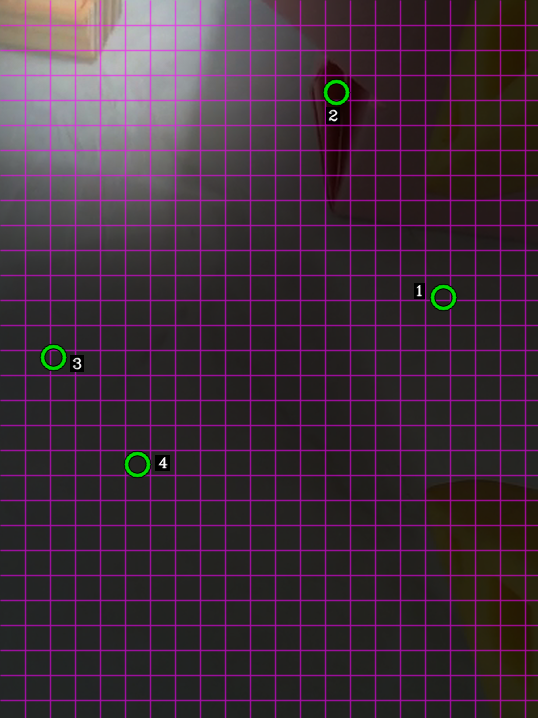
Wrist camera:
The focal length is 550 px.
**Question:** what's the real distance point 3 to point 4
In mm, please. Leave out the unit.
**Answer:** 33

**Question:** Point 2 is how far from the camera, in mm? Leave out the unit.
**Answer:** 141

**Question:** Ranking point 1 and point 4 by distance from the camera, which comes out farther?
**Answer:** point 1

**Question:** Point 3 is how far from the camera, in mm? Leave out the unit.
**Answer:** 124

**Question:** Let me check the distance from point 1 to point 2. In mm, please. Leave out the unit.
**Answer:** 60

